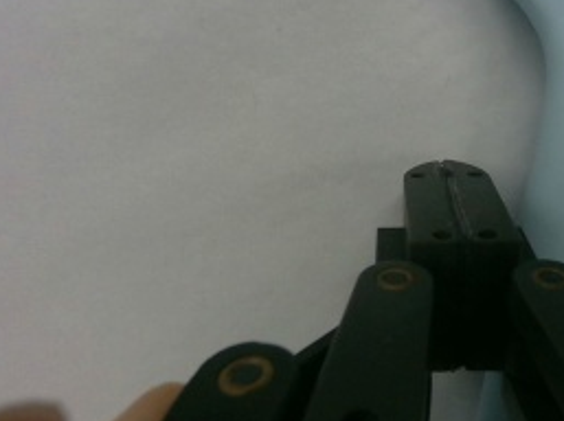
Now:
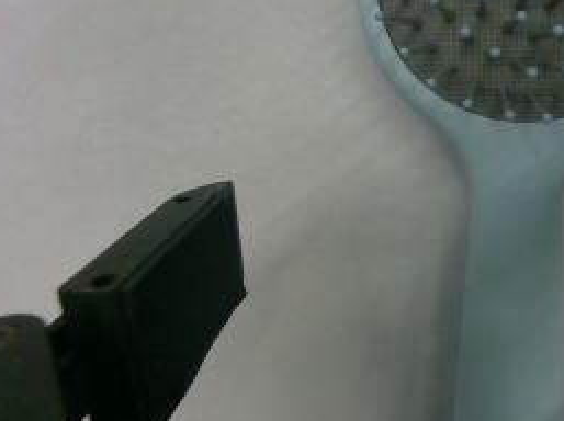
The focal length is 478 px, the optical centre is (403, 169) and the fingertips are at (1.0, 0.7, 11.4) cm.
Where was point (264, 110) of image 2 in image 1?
[333, 5]
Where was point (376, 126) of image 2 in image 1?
[452, 23]
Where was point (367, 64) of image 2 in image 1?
out of view
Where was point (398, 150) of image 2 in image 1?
[473, 50]
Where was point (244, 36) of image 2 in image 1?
out of view
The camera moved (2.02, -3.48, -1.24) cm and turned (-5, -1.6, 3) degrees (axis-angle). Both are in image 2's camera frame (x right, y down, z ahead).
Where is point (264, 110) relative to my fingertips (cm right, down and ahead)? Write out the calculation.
In image 1: (333, 5)
Lens distortion: small
Without the rotation = (333, 5) rotated by (5, 1.6, -3) degrees = (335, -39)
Disparity in y = -39 - 110 = -149 px
Pixels from centre = -39 - 169 = -208 px
Depth = (focal length · move down - pixels from centre · move ahead) / disparity = (478 · (-3.48) - (-208) · (-1.24)) / (-149) = (-1663.44 - 257.92) / (-149) = -1921.36 / (-149) = 12.9 cm
Right of the camera = (x - centre x) · depth / focal length = (264 - 403) · 12.9 / 478 = -3.8 cm
Down from the camera = (y - centre y) · depth / focal length = (110 - 169) · 12.9 / 478 = -1.6 cm
Offset = (right, down, depth) - fingertips = (-3.8, -1.6, 12.9) - (1.0, 0.7, 11.4) = (-4.8, -2.3, 1.5) cm
Would the fingertips close on that exact spot? no
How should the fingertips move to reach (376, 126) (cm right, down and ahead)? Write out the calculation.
In image 1: (452, 23)
Lens distortion: small
Without the rotation = (452, 23) rotated by (5, 1.6, -3) degrees = (458, -27)
Disparity in y = -27 - 126 = -153 px
Pixels from centre = -27 - 169 = -196 px
Depth = (focal length · move down - pixels from centre · move ahead) / disparity = (478 · (-3.48) - (-196) · (-1.24)) / (-153) = (-1663.44 - 243.04) / (-153) = -1906.48 / (-153) = 12.5 cm
Right of the camera = (x - centre x) · depth / focal length = (376 - 403) · 12.5 / 478 = -0.7 cm
Down from the camera = (y - centre y) · depth / focal length = (126 - 169) · 12.5 / 478 = -1.1 cm
Offset = (right, down, depth) - fingertips = (-0.7, -1.1, 12.5) - (1.0, 0.7, 11.4) = (-1.7, -1.8, 1.1) cm
Would the fingertips close on that exact spot? no
